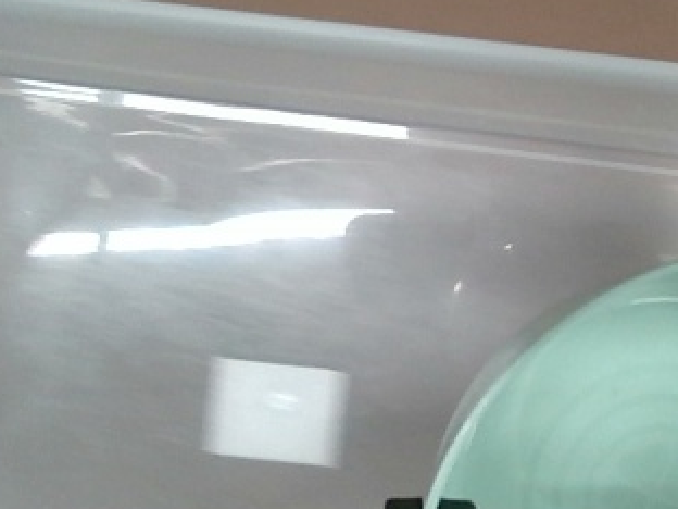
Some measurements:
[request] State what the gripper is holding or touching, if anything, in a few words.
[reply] apparently the green bowl's rim
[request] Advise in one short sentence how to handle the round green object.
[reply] Grip it gently by its rim and keep it level.
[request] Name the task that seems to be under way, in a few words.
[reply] grasping or placing a green bowl
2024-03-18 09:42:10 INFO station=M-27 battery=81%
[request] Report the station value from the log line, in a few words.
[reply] M-27
[request] Could you estimate how far pixel (x=611, y=351) is from the camera?
[reply] 7.0 inches.
